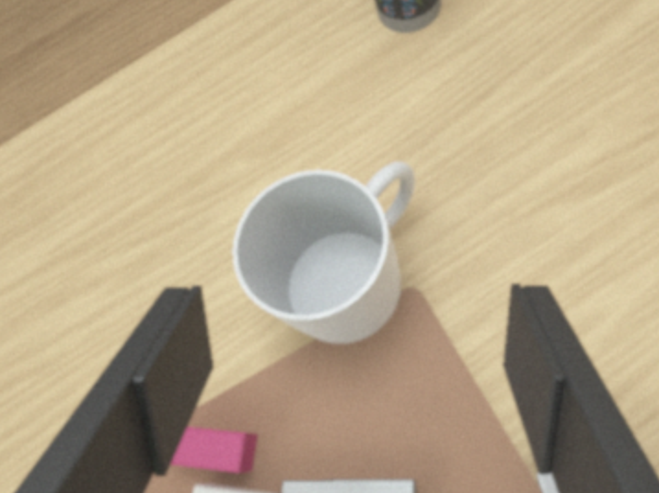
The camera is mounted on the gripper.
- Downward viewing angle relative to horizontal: 65 deg
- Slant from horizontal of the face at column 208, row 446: 0 deg
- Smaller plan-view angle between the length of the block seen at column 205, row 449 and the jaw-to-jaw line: 6 deg
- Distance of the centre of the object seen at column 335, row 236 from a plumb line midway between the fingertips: 4.0 inches
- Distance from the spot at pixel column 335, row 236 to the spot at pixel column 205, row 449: 6.3 inches
